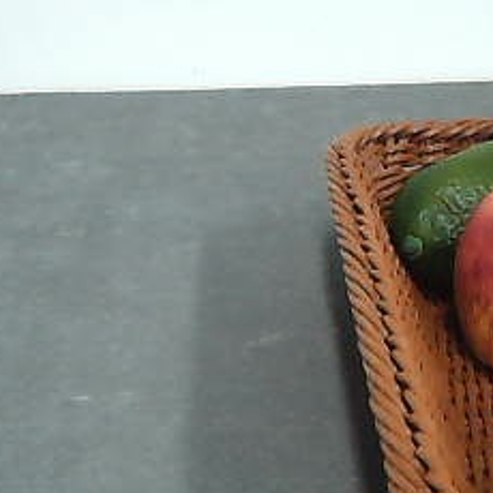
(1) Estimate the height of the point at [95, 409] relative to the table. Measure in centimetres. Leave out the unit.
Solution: 0.0
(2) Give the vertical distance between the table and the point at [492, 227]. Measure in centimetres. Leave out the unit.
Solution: 6.9
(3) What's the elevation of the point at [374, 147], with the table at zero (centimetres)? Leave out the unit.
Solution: 5.7
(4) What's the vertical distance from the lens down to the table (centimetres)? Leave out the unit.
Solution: 20.8
